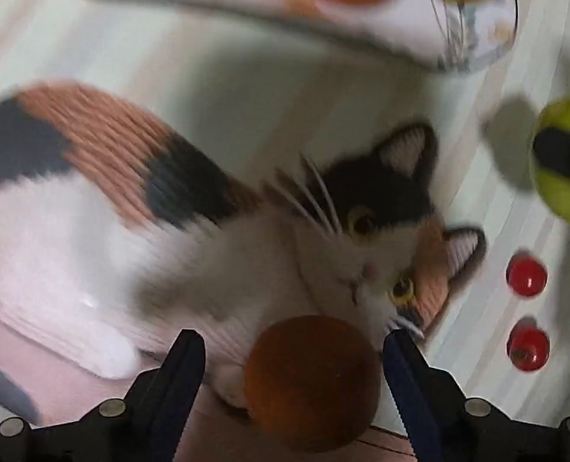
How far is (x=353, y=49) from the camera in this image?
0.155 metres

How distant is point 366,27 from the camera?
14.0cm

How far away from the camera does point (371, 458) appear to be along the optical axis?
0.183 metres

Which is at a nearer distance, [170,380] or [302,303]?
[170,380]

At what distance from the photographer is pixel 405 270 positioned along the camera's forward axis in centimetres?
17.4

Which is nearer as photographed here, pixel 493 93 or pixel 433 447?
pixel 433 447

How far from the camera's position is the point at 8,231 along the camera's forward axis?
0.408 feet

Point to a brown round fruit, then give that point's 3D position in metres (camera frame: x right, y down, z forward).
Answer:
(312, 383), at (0.010, 0.053, 0.120)

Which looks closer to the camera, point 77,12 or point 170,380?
point 170,380

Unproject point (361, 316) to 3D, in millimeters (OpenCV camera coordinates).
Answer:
(36, 41, 170)

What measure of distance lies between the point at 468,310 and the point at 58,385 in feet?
0.721

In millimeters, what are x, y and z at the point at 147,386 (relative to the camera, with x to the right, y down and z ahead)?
(-35, 40, 83)

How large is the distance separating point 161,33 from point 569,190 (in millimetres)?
179

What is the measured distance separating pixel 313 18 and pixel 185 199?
91 millimetres

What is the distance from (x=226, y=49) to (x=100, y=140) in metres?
0.065

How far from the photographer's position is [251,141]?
0.149m

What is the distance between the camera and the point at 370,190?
0.540 feet

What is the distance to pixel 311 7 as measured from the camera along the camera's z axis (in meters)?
0.134
